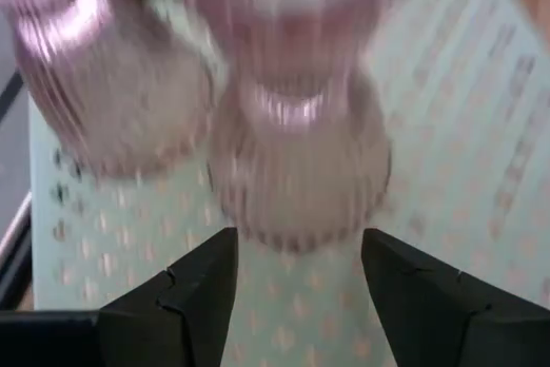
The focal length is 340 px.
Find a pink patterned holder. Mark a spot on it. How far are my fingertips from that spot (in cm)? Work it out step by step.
Where the fingertips would meet: at (302, 242), depth ≈ 11.0 cm
Pink patterned holder: at (118, 79), depth ≈ 12.0 cm
Ahead = object depth − fingertip depth = 12.0 − 11.0 = 1.0 cm
Right of the fingertips ≈ -6.4 cm
Down from the fingertips ≈ -5.5 cm
Straight-line distance = √(ahead² + right² + down²) = √(1.0² + (-6.4)² + (-5.5)²) = 8.5 cm
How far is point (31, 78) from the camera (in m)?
0.115
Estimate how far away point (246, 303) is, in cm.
11.9
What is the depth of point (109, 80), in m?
0.119
